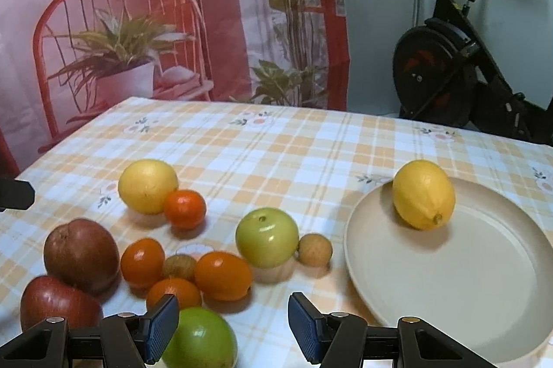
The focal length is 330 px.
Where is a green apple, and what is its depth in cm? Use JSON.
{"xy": [266, 236], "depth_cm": 23.0}
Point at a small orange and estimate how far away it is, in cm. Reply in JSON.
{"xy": [184, 207], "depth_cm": 28.4}
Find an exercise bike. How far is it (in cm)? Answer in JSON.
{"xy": [440, 58], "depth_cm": 95.6}
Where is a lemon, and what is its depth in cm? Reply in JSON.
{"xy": [423, 191], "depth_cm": 22.2}
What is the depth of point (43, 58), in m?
0.545
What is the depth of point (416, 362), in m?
0.063
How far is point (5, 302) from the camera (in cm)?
26.0
